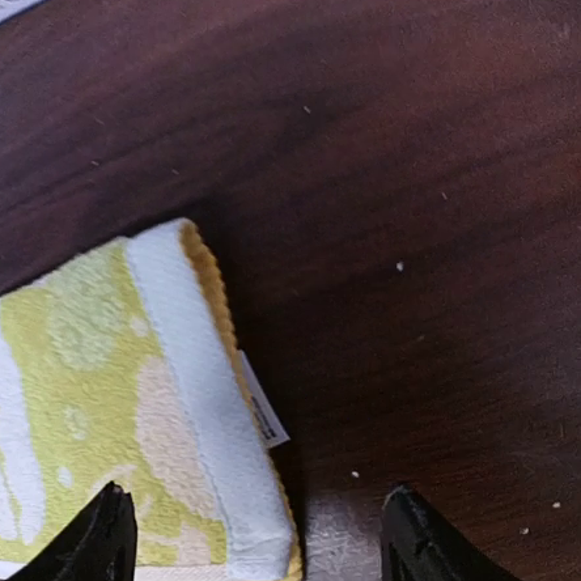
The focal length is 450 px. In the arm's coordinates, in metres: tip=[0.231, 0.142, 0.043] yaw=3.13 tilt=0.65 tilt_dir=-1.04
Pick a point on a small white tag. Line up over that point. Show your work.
Small white tag: at (272, 431)
Where the gripper would land: (284, 480)
Error right in the picture ≈ -0.006 m
Error up in the picture ≈ 0.012 m
Picture right, in the arm's axes = (cos(yaw), sin(yaw)) = (cos(3.13), sin(3.13)) = (-1.000, 0.012)
Picture up, in the arm's axes = (-sin(yaw), cos(yaw)) = (-0.012, -1.000)
Move = error right · picture right + error up · picture up = -0.006 · (-1.000, 0.012) + 0.012 · (-0.012, -1.000) = (0.006, -0.012) m
Goal = tip + move = (0.231, 0.142) + (0.006, -0.012) = (0.237, 0.130) m
Distance to move = √(0.006² + (-0.012)²) = 0.013 m
Lined up before moving (within 0.02 m)? 0.013 < 0.02, so yes
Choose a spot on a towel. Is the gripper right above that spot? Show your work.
Towel: at (92, 377)
Where the gripper would land: (284, 480)
Error right in the picture ≈ -0.062 m
Error up in the picture ≈ 0.026 m
Picture right, in the arm's axes = (cos(yaw), sin(yaw)) = (cos(3.13), sin(3.13)) = (-1.000, 0.012)
Picture up, in the arm's axes = (-sin(yaw), cos(yaw)) = (-0.012, -1.000)
Move = error right · picture right + error up · picture up = -0.062 · (-1.000, 0.012) + 0.026 · (-0.012, -1.000) = (0.062, -0.027) m
Goal = tip + move = (0.231, 0.142) + (0.062, -0.027) = (0.293, 0.115) m
Distance to move = √(0.062² + (-0.027)²) = 0.068 m
Lined up (within 0.02 m)? 0.068 ≥ 0.02, so no
